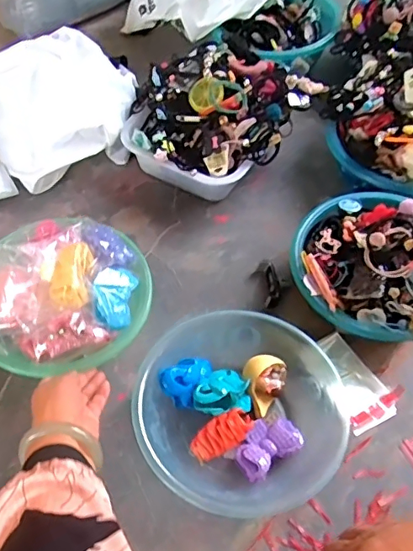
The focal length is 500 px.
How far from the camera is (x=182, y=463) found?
1.857ft

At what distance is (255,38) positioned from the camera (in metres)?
0.944

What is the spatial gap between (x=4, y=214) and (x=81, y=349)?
1.059 ft

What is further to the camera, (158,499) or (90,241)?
(90,241)

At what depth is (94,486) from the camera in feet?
1.171

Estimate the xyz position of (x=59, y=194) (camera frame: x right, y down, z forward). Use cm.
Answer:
(-24.8, -13.4, 82.7)

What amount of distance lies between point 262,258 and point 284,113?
0.749 ft

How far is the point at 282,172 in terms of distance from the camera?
88.3 cm

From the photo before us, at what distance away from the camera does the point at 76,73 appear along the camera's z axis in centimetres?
86.3

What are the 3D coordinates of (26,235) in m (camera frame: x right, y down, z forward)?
(-0.244, -0.053, 0.656)

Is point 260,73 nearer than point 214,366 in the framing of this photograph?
No

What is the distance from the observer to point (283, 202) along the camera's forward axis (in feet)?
2.742

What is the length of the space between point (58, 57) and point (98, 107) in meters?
0.124

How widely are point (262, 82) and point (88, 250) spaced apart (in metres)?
0.407

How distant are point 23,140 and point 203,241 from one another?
32.4 cm

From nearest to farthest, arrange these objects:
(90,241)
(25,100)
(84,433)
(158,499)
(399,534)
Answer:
(399,534) → (84,433) → (158,499) → (90,241) → (25,100)

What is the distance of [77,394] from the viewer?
0.482 meters

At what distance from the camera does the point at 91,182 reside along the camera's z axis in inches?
33.50

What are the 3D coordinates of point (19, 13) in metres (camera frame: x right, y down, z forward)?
(-0.380, -0.525, 1.028)

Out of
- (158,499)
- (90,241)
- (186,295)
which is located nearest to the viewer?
(158,499)

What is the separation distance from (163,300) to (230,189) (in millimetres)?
222

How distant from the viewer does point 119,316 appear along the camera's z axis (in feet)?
1.960

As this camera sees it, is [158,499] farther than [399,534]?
Yes
